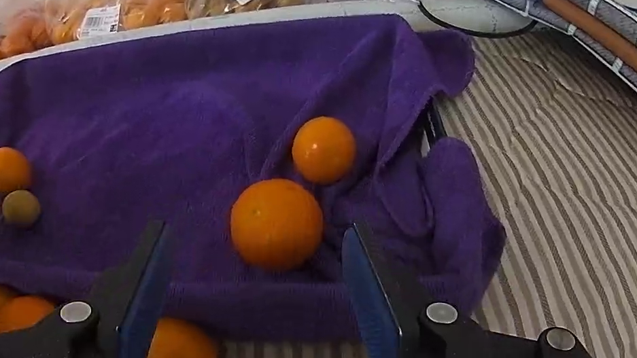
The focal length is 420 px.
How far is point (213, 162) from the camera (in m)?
0.240
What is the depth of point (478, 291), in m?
0.135
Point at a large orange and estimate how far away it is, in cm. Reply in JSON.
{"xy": [276, 222], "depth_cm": 16.6}
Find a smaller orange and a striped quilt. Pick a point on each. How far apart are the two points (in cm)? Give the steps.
Smaller orange: at (323, 149), depth ≈ 19.9 cm
Striped quilt: at (557, 275), depth ≈ 14.8 cm
Offset across the image ≈ 12.0 cm
Depth offset = 19.9 − 14.8 = 5.1 cm
Total distance = √(offset across the image² + depth offset²) = √(12.0² + 5.1²) = 13.0 cm
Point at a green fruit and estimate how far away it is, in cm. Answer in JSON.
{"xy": [21, 207], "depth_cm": 22.1}
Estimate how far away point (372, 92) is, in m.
0.249
